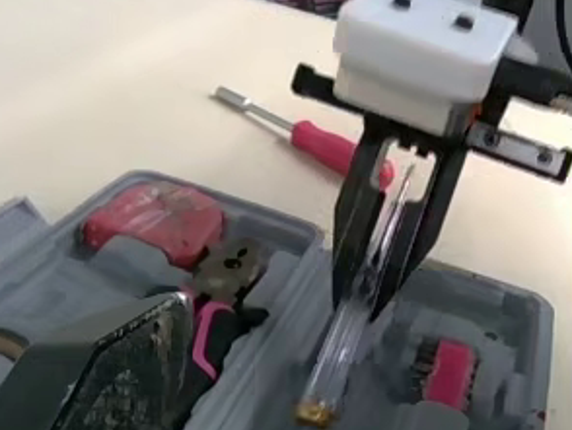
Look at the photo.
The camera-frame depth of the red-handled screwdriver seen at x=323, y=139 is 21 in.
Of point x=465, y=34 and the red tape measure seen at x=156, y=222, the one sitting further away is the red tape measure seen at x=156, y=222.
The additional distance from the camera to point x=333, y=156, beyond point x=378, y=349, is 7 in.
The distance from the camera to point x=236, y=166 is 20 in.
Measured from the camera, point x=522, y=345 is 14 in away.
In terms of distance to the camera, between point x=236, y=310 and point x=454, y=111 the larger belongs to point x=236, y=310.
